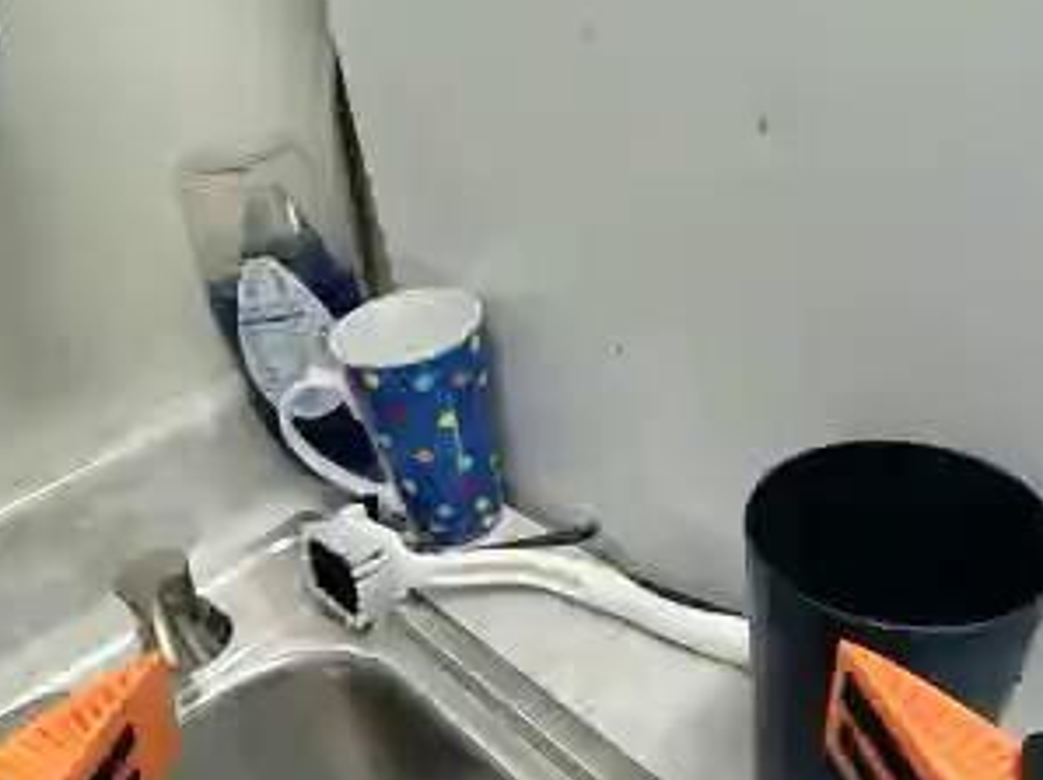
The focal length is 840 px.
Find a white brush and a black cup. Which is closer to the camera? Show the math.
White brush: pixel (365, 568), depth ≈ 46.8 cm
Black cup: pixel (908, 550), depth ≈ 29.6 cm
Depths: 29.6 < 46.8
Answer: black cup
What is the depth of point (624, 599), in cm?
45.2
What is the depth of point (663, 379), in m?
0.395
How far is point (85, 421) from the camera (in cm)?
52.3
